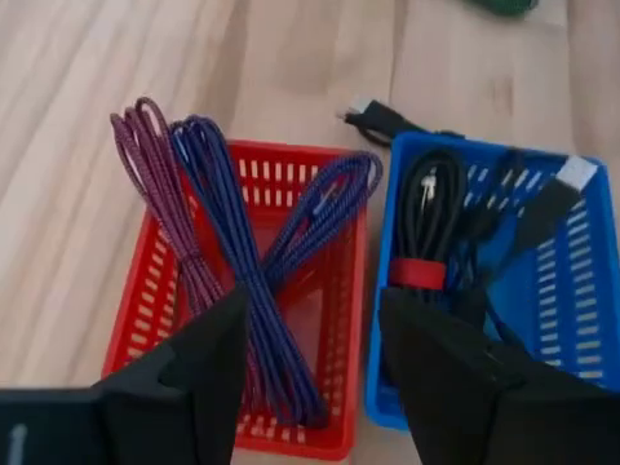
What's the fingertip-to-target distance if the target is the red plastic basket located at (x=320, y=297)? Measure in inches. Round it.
6
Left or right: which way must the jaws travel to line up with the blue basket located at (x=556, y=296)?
right
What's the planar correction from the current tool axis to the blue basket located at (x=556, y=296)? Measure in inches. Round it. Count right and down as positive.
(+6, +2)
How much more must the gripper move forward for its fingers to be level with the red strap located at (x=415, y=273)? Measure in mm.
95
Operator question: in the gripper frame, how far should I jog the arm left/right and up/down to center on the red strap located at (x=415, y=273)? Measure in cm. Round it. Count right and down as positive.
(+6, +3)
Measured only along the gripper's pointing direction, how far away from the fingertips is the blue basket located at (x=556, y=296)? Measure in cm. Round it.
11
